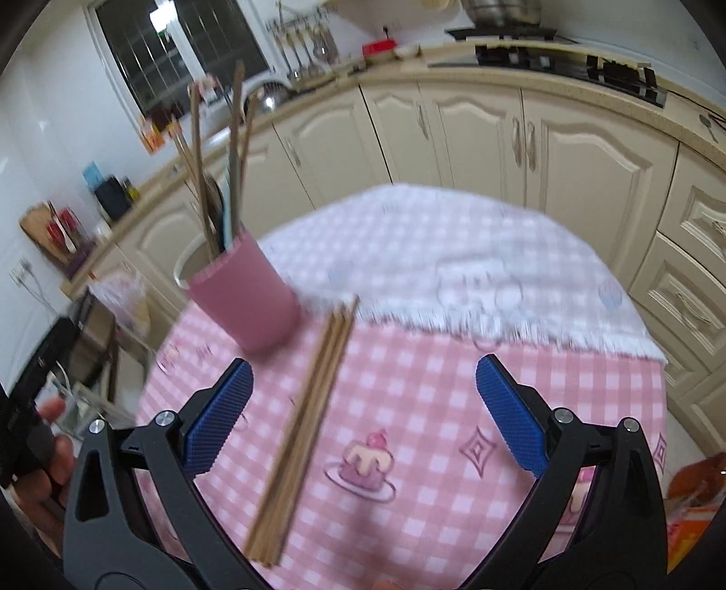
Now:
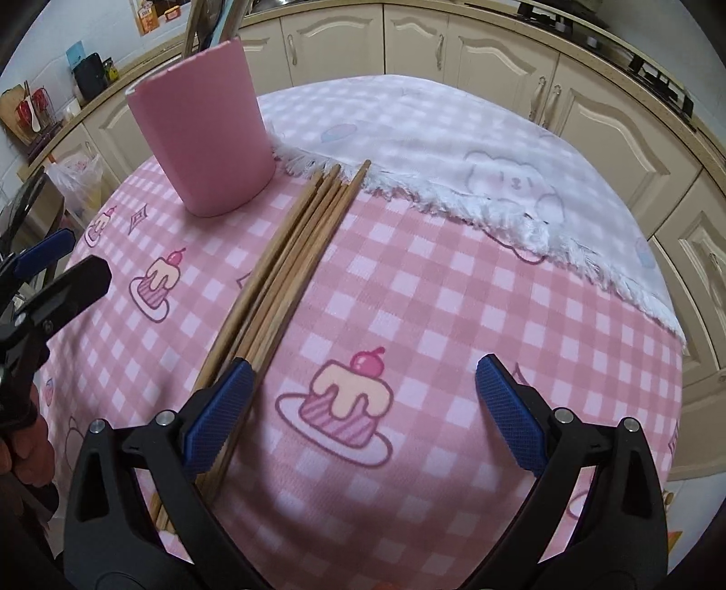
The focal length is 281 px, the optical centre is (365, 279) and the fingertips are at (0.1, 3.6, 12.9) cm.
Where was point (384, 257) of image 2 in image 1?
[381, 370]
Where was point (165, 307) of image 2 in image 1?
[243, 420]
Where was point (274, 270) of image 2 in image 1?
[313, 390]
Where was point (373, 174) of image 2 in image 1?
[367, 306]
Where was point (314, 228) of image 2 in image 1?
[331, 355]
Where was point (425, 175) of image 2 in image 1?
[405, 298]
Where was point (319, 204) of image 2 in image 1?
[333, 337]
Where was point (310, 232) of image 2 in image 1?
[329, 359]
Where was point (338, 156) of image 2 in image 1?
[341, 293]
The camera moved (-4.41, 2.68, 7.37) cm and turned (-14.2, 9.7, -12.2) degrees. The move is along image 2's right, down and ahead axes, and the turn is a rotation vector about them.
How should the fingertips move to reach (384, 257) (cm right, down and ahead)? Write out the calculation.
In image 1: (381, 370)
Lens distortion: small
Without the rotation = (381, 370) rotated by (14.2, -9.7, 12.2) degrees = (322, 295)
Shift in x = 322 - 384 = -62 px
Pixels from centre = 322 - 365 = -43 px
Depth = (focal length × move right - pixels from centre × move ahead) / shift = (281 × (-4.41) - (-43) × 7.37) / (-62) = (-1239.21 - (-316.91)) / (-62) = -922.3 / (-62) = 14.9 cm
Right of the camera = (x - centre x) × depth / focal length = (384 - 365) × 14.9 / 281 = 1.0 cm
Down from the camera = (y - centre y) × depth / focal length = (257 - 279) × 14.9 / 281 = -1.2 cm
Offset = (right, down, depth) - fingertips = (1.0, -1.2, 14.9) - (0.1, 3.6, 12.9) = (0.9, -4.8, 2.0) cm
Would the fingertips close on that exact spot? no
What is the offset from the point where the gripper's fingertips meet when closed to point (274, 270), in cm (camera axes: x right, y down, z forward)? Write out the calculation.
In image 1: (313, 390)
Lens distortion: too large to triangulate
Depth by eye ≈ 14.4 cm
Right of the camera = (x - centre x) × depth / focal length = (274 - 365) × 14.4 / 281 = -4.7 cm
Down from the camera = (y - centre y) × depth / focal length = (270 - 279) × 14.4 / 281 = -0.5 cm
Offset = (right, down, depth) - fingertips = (-4.7, -0.5, 14.4) - (0.1, 3.6, 12.9) = (-4.8, -4.1, 1.5) cm
Would the fingertips close on that exact spot? no
